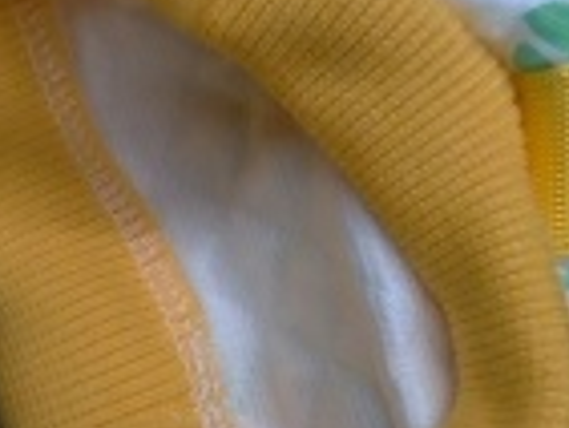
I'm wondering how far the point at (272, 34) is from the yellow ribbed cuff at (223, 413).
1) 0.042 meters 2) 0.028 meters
1
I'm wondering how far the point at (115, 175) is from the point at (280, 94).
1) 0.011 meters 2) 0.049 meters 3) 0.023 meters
3
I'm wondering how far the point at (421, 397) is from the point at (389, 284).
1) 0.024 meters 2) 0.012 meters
2
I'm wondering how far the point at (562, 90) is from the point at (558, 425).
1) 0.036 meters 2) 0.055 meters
1
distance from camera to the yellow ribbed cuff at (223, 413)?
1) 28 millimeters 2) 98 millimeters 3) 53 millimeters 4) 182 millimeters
2
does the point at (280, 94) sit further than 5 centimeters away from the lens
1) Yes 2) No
1
